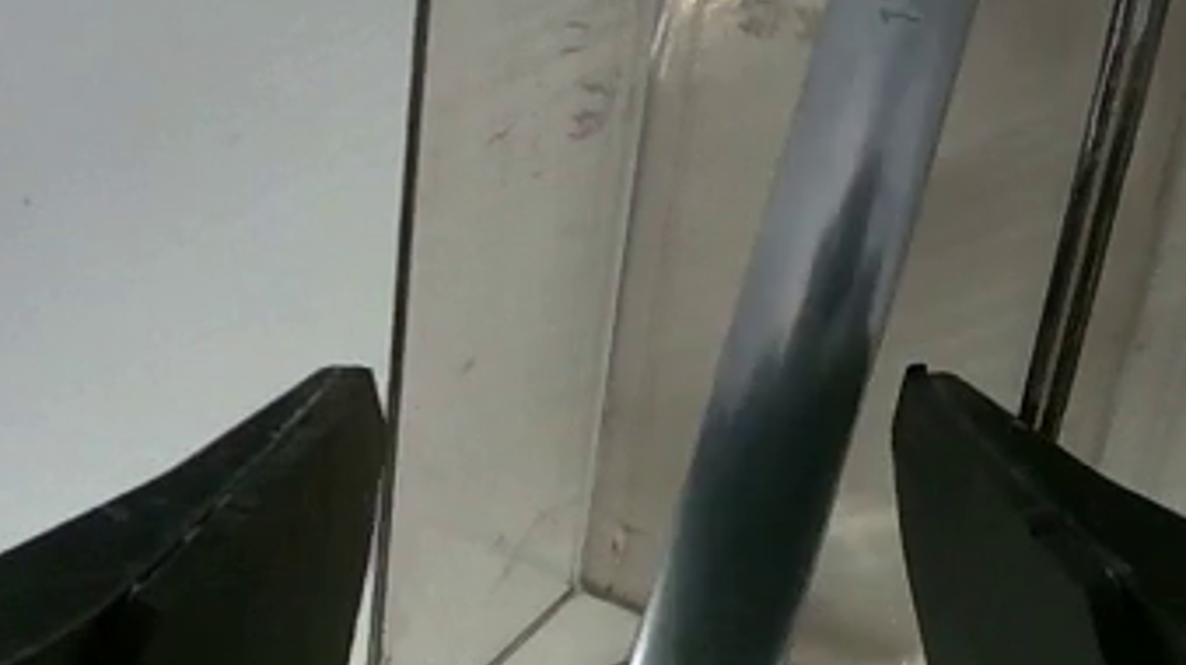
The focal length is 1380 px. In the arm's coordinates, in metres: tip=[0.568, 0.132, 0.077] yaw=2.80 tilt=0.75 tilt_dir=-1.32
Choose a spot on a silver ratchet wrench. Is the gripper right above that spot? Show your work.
Silver ratchet wrench: pixel (837, 180)
Where the gripper would land: (725, 333)
Gap right in the picture ≈ 0.011 m
Gap up in the picture ≈ 0.019 m
Picture right, in the arm's axes = (cos(yaw), sin(yaw)) = (cos(2.80), sin(2.80)) = (-0.942, 0.335)
Picture up, in the arm's axes = (-sin(yaw), cos(yaw)) = (-0.335, -0.942)
Move = gap right × picture right + gap up × picture up = 0.011 × (-0.942, 0.335) + 0.019 × (-0.335, -0.942) = (-0.017, -0.014) m
Goal = tip + move = (0.568, 0.132) + (-0.017, -0.014) = (0.551, 0.118) m
Distance to move = √((-0.017)² + (-0.014)²) = 0.022 m
Lined up (within 0.02 m)? 0.022 ≥ 0.02, so no
